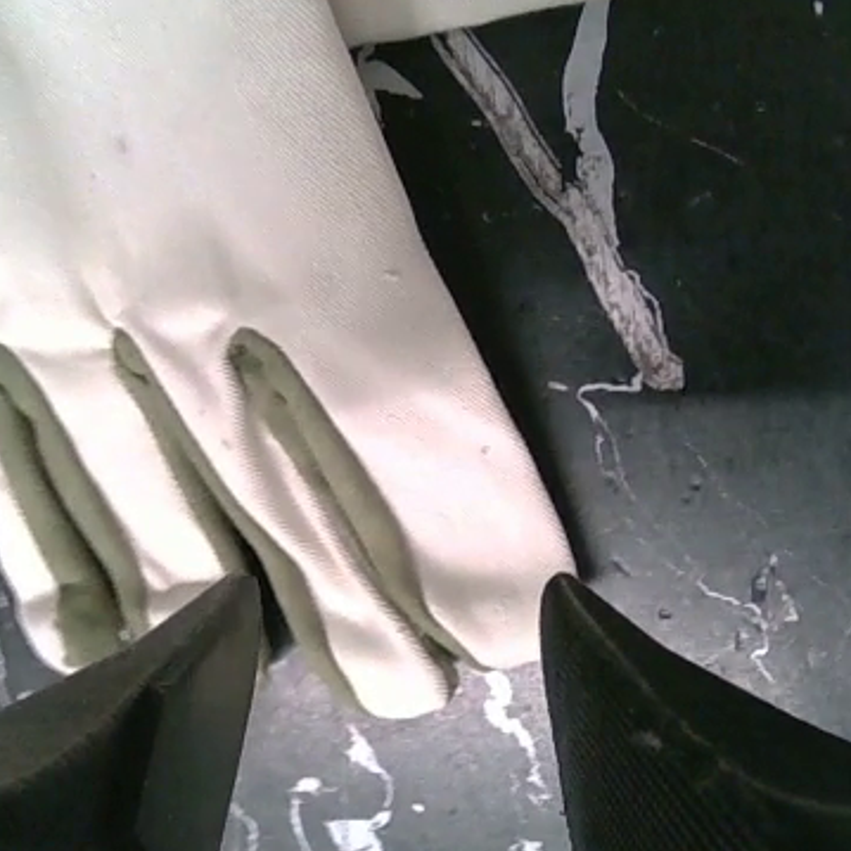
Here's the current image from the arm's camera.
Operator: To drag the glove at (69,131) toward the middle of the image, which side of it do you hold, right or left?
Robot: right
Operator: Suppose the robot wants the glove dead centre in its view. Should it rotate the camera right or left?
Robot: left
